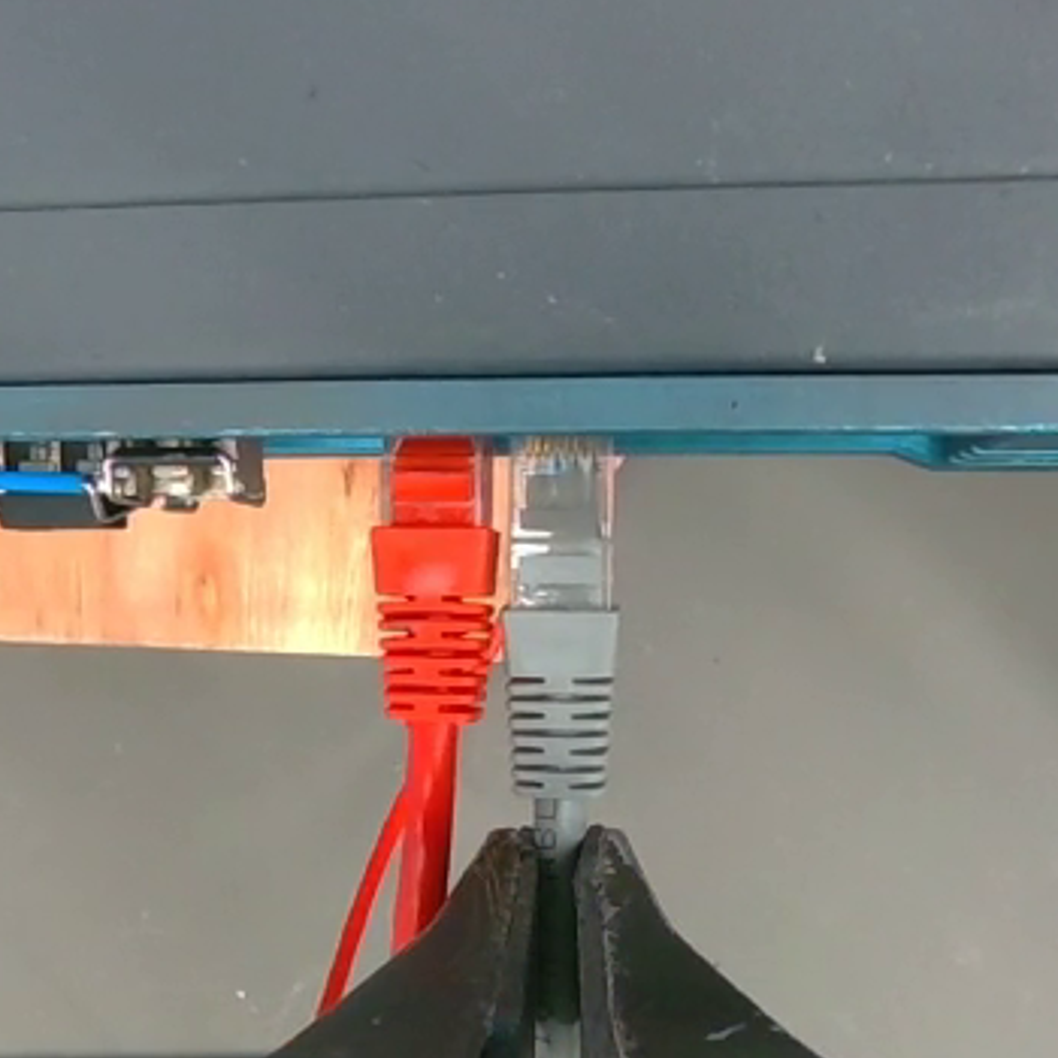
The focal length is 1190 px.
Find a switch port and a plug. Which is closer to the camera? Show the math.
Switch port: at (436, 409), depth: about 10.8 cm
Plug: at (436, 581), depth: about 13.0 cm
Depths: 10.8 < 13.0
Answer: switch port
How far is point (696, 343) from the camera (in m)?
0.10
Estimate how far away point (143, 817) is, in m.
0.43
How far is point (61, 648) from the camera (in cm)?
42.8
